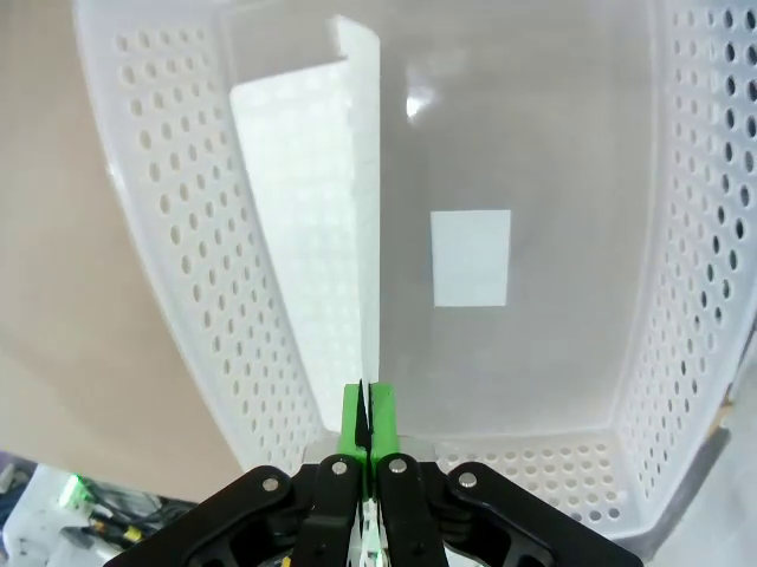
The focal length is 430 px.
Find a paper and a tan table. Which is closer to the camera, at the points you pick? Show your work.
Paper: pixel (314, 225), depth ≈ 19.6 cm
Tan table: pixel (59, 295), depth ≈ 25.1 cm
Depths: 19.6 < 25.1
Closer: paper
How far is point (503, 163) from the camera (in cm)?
17.0
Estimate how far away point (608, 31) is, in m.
0.133
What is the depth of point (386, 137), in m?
0.171
